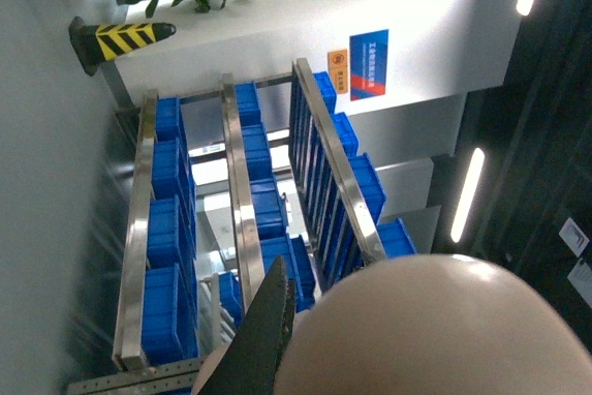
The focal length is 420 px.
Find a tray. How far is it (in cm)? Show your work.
Pixel: (426, 340)
Endpoints: (293, 333), (573, 333)
Size in pixels = 573 − 293 = 280 px
Actual size ≈ 4.8 cm
Distance = focal length × actual size ÷ size in pixels = 420 × 4.8 ÷ 280 = 7.2 cm
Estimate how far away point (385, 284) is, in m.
0.079
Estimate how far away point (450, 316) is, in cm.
7.0
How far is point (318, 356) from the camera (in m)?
0.072
